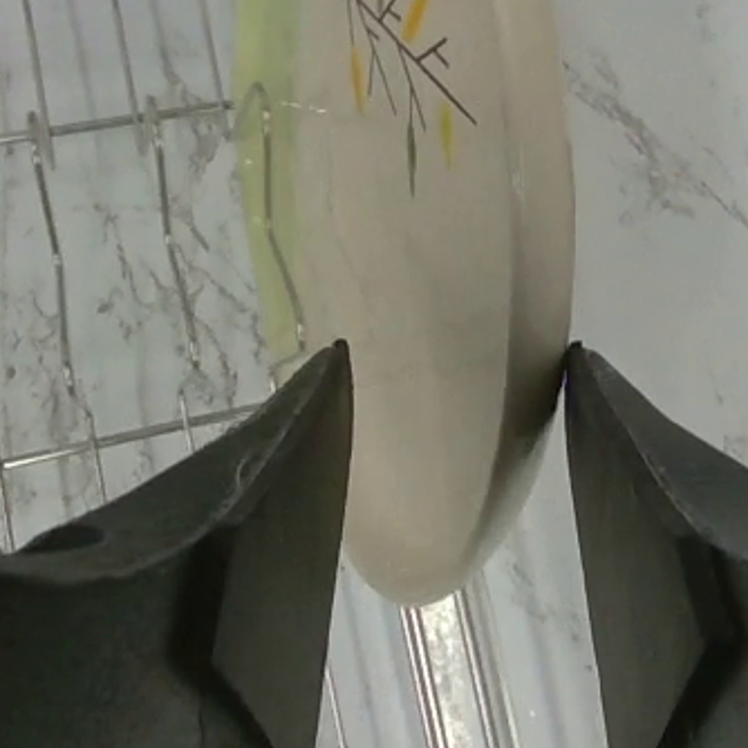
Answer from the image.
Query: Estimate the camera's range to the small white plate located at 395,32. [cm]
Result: The image puts the small white plate located at 395,32 at a depth of 18 cm.
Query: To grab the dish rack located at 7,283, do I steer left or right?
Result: The dish rack located at 7,283 lies to the gripper's left.
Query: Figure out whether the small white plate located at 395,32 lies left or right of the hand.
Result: For alignment with the small white plate located at 395,32, the direction of travel is left.
